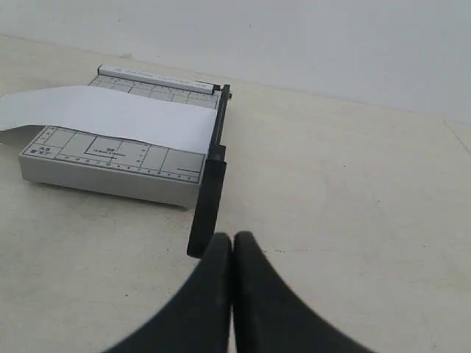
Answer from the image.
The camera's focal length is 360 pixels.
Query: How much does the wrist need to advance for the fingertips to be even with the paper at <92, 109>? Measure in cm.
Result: 32.9cm
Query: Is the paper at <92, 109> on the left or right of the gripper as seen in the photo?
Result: Left
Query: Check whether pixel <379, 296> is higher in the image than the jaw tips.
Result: No
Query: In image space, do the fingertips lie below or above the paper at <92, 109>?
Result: Below
